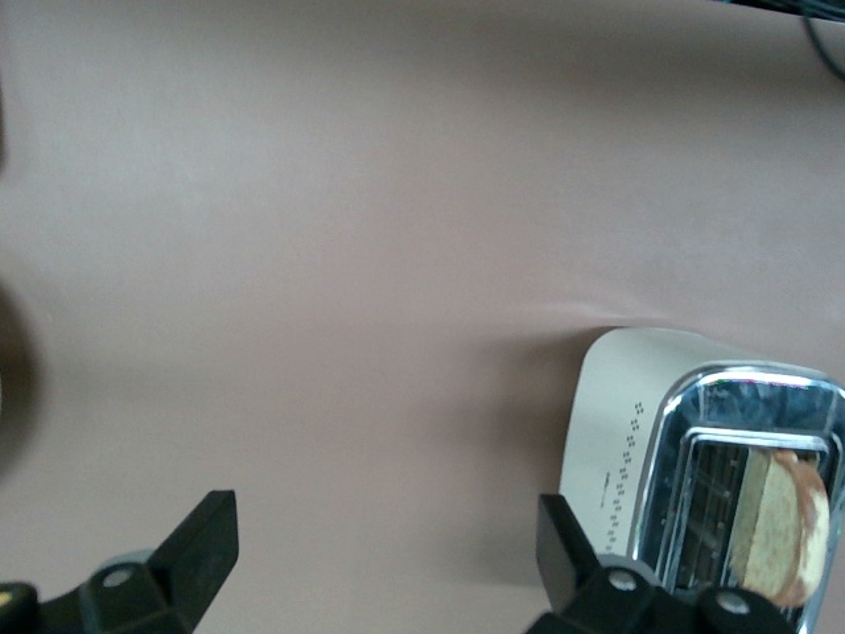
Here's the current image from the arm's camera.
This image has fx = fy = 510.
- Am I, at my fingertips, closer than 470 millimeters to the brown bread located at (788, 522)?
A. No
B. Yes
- B. Yes
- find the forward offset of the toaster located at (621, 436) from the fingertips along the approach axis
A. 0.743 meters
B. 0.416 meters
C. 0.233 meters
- C. 0.233 meters
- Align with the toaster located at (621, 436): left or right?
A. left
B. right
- B. right
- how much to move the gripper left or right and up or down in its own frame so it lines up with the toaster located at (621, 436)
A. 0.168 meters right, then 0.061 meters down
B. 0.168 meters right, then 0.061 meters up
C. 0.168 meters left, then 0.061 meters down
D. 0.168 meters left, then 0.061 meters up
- A. 0.168 meters right, then 0.061 meters down
